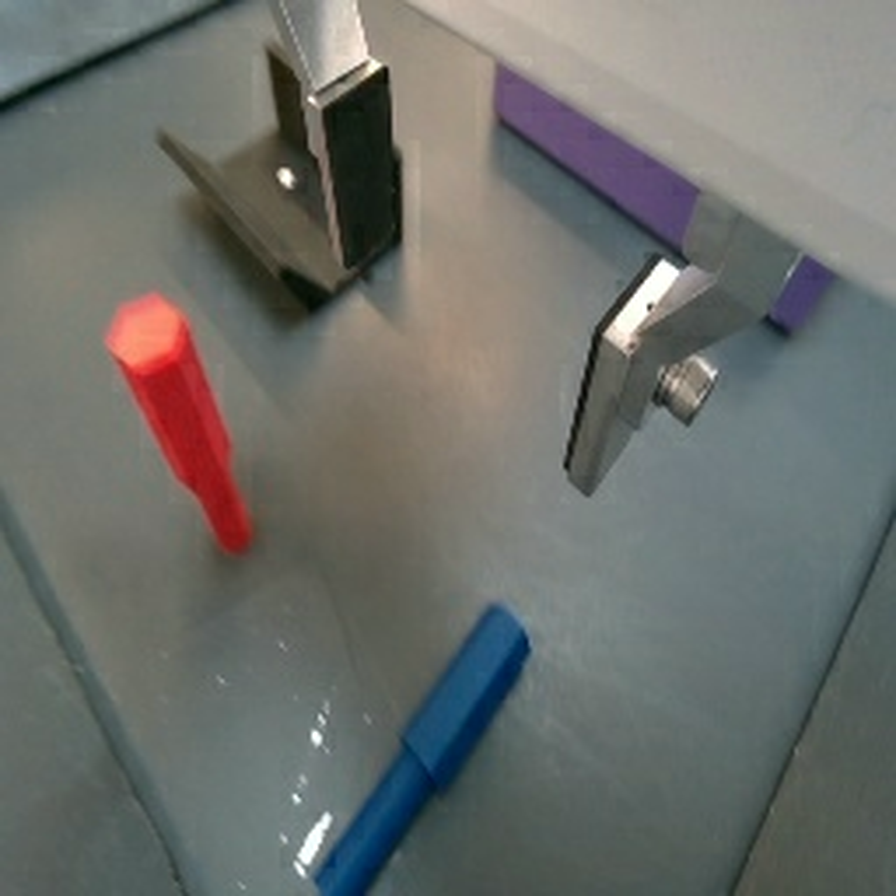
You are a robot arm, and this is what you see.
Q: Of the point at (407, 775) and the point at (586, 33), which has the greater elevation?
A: The point at (586, 33) is higher.
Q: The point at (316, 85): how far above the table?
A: It's 14.4 cm up.
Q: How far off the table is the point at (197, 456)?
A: Its height is 6.1 cm.
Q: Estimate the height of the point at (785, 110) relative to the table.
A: Its height is 19.7 cm.
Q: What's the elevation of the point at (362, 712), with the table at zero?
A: Its height is 0.0 cm.
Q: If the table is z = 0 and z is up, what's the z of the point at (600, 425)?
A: It's 13.1 cm up.
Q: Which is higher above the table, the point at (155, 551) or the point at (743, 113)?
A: It's the point at (743, 113).
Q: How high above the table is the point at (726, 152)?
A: Its height is 19.1 cm.
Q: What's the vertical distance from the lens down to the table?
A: It's 22.7 cm up.
